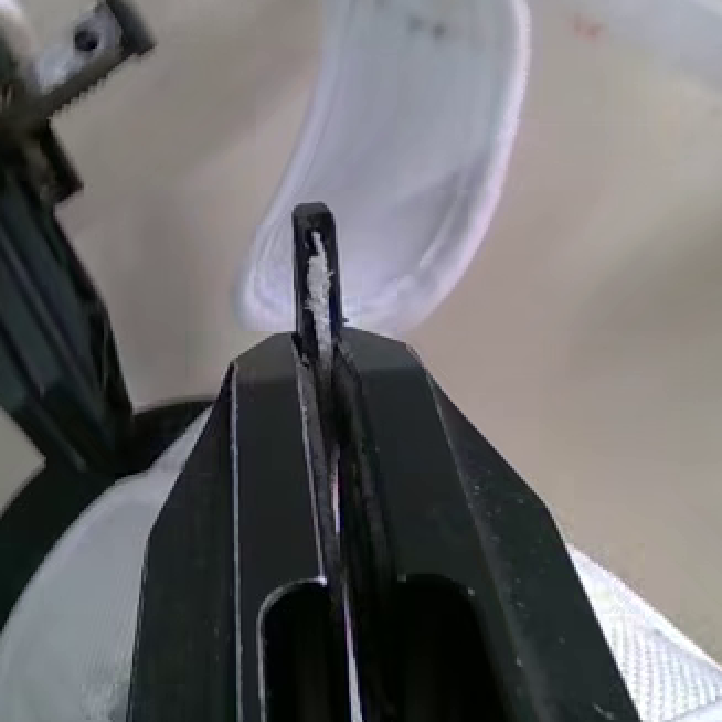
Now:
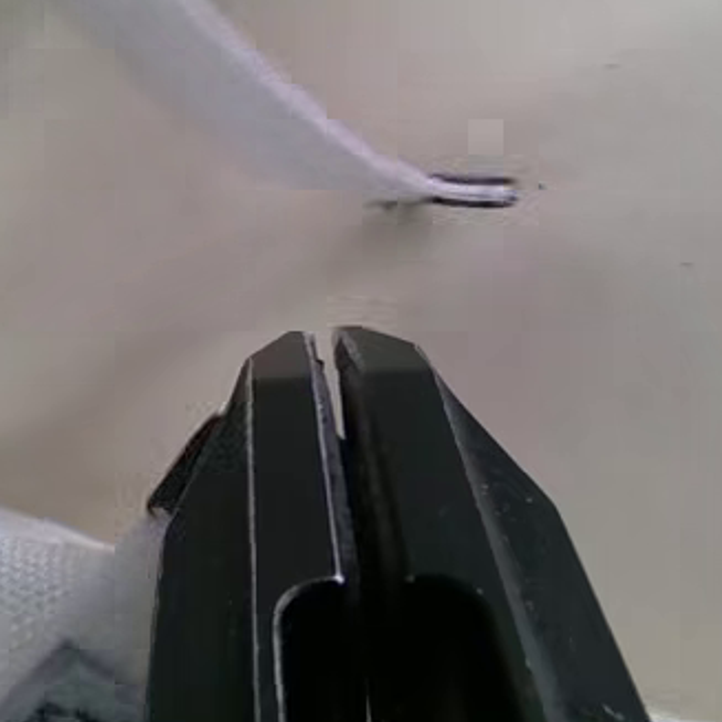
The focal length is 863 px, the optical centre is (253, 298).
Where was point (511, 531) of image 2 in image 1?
on the gripper
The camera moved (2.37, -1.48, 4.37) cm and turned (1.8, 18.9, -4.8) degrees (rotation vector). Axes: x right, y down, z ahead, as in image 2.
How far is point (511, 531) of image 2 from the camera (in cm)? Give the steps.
Match in image 1: it moves with the camera, so can't triangulate
Depth ≈ 6.4 cm
